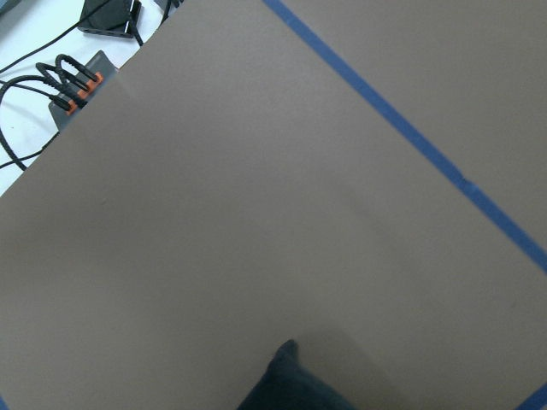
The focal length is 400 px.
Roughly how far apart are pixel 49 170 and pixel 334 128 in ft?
0.823

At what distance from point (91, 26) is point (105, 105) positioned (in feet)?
0.589

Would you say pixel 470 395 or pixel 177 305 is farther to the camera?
pixel 177 305

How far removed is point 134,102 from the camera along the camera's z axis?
33.9 cm

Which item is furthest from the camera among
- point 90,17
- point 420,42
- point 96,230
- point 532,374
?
point 90,17

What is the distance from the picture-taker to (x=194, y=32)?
33.5 centimetres

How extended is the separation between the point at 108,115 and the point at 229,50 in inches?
4.67

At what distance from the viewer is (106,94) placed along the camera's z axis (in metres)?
0.346

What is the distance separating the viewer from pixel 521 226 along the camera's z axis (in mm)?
267

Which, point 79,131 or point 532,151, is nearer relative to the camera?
point 532,151

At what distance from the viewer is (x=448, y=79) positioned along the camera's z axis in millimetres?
288

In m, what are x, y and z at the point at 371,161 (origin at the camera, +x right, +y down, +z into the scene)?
(0.072, -0.032, 0.293)

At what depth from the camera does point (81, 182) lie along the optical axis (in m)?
0.341

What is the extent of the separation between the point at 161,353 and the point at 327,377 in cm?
12.8

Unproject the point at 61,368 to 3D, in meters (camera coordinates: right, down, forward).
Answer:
(-0.174, 0.135, 0.323)

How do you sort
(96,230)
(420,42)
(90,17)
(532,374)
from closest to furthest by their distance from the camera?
1. (532,374)
2. (420,42)
3. (96,230)
4. (90,17)

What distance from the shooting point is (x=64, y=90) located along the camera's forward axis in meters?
0.416

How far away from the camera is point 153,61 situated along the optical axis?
0.340m

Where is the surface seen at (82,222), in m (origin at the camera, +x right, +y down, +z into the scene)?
(-0.164, 0.016, 0.337)

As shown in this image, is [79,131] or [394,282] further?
[79,131]

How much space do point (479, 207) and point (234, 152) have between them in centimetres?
18.4

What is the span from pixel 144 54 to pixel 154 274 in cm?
18.9

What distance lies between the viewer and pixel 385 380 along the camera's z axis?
10.80 inches
